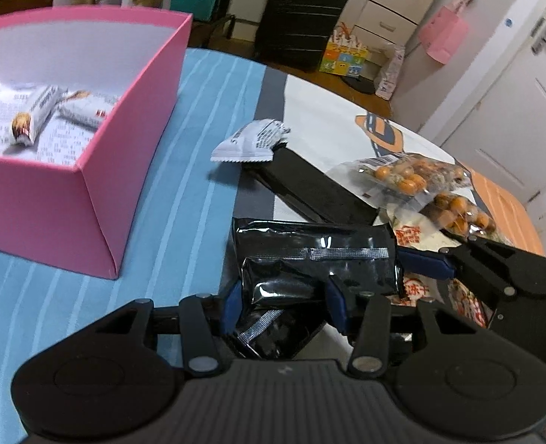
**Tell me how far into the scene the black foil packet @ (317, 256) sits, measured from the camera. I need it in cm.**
approx. 16.6 centimeters

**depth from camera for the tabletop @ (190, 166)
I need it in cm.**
approx. 23.7 centimeters

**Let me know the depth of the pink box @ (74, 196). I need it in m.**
approx. 0.094 meters

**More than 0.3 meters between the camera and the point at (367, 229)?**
no

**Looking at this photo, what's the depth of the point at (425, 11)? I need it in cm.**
approx. 109.7 centimeters

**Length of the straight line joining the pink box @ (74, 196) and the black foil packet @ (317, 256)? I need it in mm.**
approx. 134 millimeters

